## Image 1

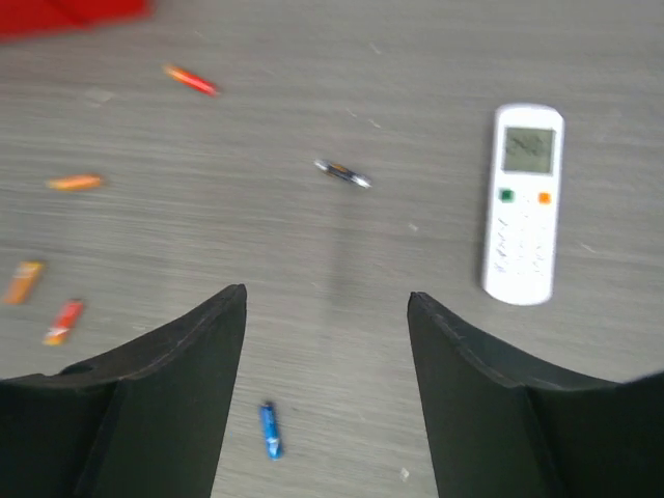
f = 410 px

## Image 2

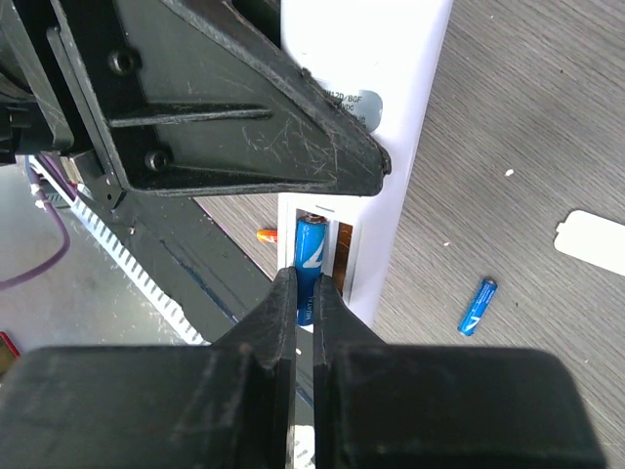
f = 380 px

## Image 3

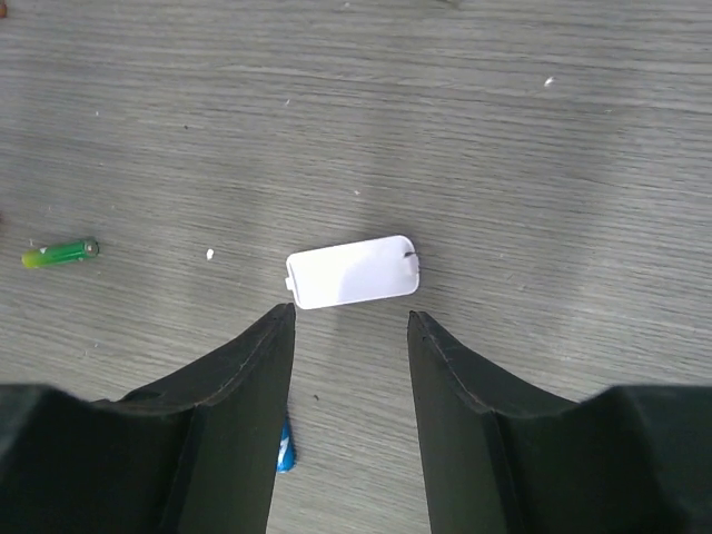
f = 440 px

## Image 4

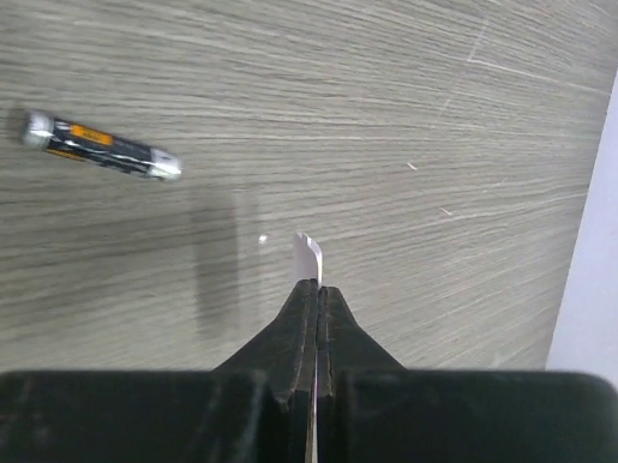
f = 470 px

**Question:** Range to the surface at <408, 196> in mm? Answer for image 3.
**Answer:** Approximately 193 mm.

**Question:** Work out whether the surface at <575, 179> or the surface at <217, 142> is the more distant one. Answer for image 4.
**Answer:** The more distant is the surface at <575, 179>.

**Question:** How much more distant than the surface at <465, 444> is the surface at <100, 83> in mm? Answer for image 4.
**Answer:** About 105 mm.

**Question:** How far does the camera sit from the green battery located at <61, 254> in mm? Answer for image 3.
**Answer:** It's roughly 230 mm from the lens.

